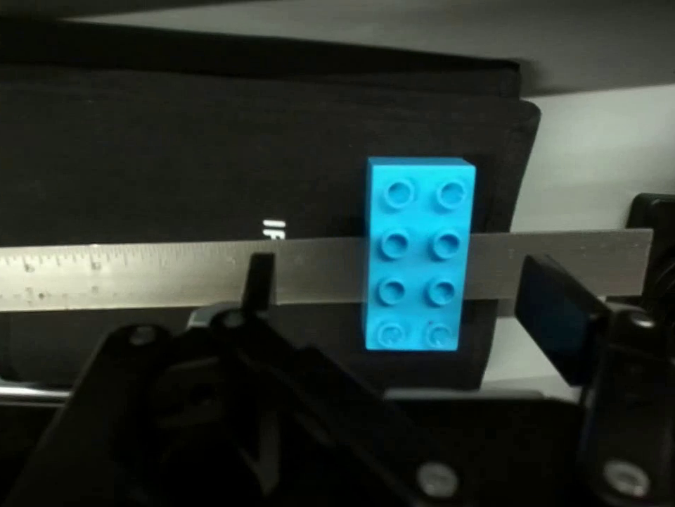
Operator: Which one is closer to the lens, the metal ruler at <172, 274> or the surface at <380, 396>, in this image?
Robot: the surface at <380, 396>
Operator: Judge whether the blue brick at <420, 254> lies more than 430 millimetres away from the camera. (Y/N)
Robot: N
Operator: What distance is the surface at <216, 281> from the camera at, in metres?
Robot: about 0.178 metres
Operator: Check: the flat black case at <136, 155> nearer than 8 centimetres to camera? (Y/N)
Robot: N
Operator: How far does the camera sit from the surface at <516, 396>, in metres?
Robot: about 0.098 metres
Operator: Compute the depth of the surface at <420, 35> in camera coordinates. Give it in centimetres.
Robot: about 19.6 centimetres
